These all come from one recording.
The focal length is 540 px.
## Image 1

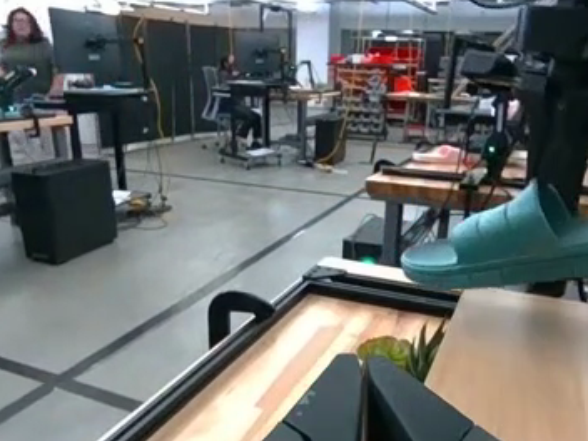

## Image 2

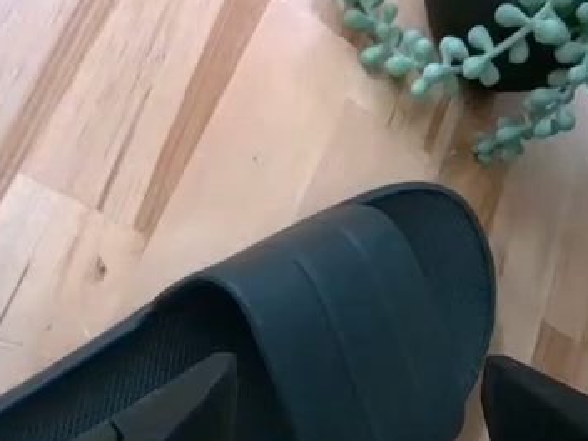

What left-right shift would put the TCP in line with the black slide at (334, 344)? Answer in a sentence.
Relative to the jaws, the side-to-side position of the black slide at (334, 344) is 0.006 m left.
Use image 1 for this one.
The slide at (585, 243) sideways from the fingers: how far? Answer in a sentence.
The side offset from the fingertips to the slide at (585, 243) works out to 0.193 m right.
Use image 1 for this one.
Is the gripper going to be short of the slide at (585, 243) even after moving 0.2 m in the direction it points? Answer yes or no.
yes
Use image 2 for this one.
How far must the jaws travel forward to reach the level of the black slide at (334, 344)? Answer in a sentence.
The remaining forward travel before the fingers are even with the black slide at (334, 344) is 0.042 m.
